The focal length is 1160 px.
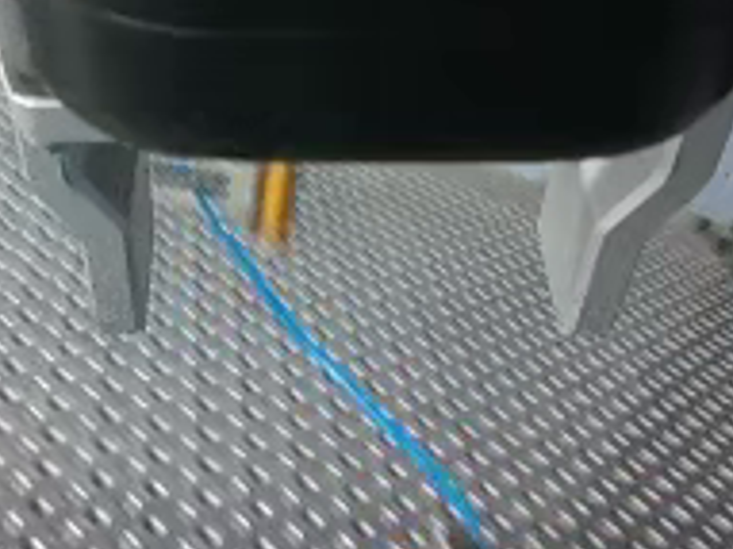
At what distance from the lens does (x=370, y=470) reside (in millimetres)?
477

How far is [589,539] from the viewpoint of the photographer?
488 mm

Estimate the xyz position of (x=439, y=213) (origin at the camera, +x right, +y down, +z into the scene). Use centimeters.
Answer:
(4.6, -3.9, 74.6)

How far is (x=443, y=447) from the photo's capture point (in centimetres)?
50.9

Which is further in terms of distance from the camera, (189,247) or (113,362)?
(189,247)

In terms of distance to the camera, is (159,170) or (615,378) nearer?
(615,378)

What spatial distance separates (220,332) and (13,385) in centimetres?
11.2

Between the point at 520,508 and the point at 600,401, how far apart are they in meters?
0.120

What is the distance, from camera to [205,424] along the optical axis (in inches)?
18.44

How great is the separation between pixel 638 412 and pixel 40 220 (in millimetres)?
312

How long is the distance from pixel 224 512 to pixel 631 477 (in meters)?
0.203

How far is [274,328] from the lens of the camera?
0.555 meters

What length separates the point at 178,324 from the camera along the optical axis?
0.529 m

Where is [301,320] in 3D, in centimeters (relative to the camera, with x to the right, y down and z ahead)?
(-3.2, 2.2, 56.7)

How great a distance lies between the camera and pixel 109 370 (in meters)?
0.479

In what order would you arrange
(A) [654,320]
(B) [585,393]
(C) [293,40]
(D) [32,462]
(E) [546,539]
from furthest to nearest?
(A) [654,320] > (B) [585,393] > (E) [546,539] > (D) [32,462] > (C) [293,40]

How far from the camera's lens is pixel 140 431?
45.0 centimetres

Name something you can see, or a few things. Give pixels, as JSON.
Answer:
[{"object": "blue cable", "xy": [339, 378]}]
